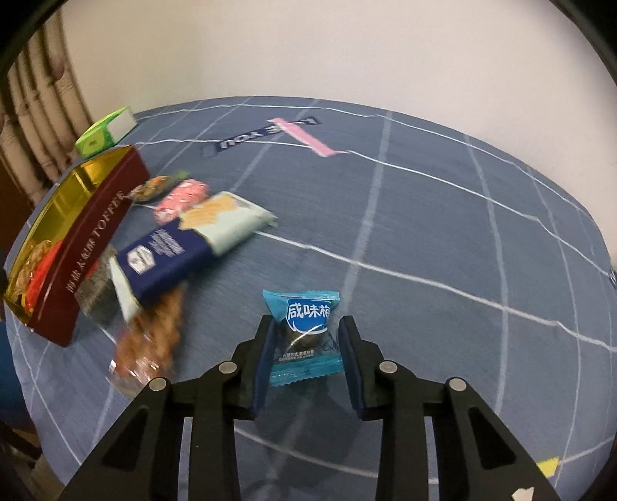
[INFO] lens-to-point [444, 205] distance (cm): 18.7
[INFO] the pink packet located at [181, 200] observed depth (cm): 16.9
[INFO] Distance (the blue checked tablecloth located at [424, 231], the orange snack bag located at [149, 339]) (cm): 20.8
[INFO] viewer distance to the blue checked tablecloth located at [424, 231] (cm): 17.1
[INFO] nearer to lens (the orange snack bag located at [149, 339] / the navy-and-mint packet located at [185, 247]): orange snack bag
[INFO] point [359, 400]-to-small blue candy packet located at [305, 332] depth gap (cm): 4.1
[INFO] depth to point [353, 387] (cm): 7.4
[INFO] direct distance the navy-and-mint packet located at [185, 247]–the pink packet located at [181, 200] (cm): 6.0
